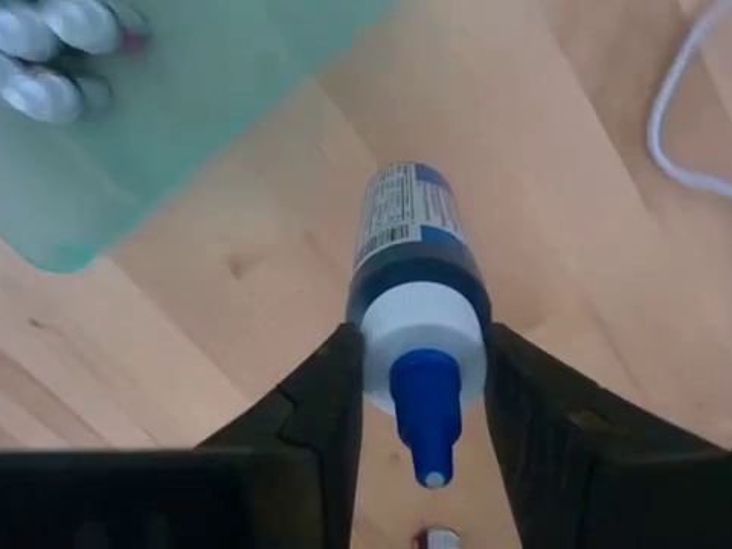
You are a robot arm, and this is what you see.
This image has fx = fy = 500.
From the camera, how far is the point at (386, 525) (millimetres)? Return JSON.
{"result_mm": 326}
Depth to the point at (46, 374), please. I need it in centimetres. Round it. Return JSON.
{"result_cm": 29}
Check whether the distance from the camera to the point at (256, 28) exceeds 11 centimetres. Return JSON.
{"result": true}
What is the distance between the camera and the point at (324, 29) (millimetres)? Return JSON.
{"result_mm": 214}
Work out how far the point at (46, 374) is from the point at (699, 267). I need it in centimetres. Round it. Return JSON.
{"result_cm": 36}
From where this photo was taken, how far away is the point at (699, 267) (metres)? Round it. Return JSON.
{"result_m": 0.25}
